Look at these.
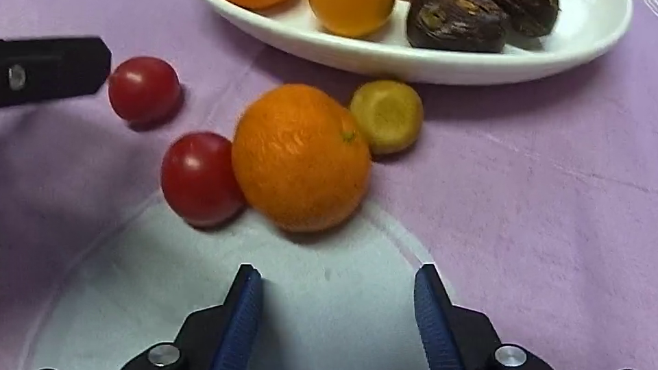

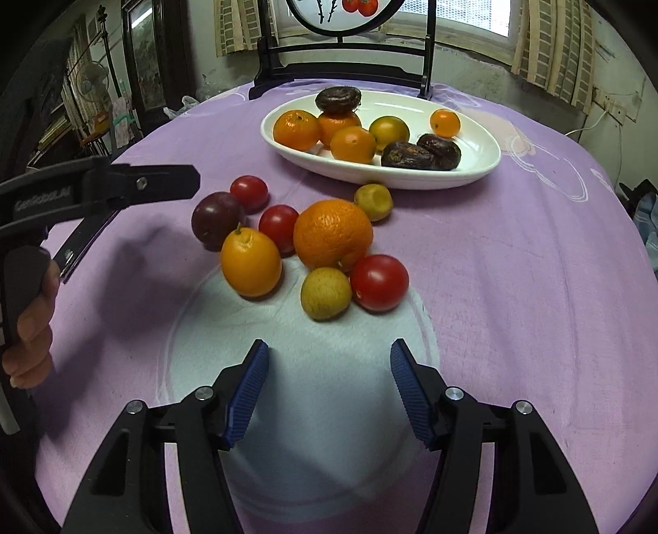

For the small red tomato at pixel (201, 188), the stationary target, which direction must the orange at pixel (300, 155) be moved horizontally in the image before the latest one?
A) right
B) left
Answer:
B) left
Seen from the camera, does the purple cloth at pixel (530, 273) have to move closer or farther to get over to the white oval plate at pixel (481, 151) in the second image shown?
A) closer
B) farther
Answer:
B) farther
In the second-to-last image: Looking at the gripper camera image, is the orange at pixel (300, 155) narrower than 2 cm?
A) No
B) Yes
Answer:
A) No
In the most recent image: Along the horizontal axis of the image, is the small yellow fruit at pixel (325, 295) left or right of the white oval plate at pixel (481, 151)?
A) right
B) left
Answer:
B) left
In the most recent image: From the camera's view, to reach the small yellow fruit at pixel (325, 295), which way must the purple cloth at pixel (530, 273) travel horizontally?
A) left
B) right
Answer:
A) left
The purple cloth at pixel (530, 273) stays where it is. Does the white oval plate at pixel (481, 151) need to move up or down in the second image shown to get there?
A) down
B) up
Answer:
A) down
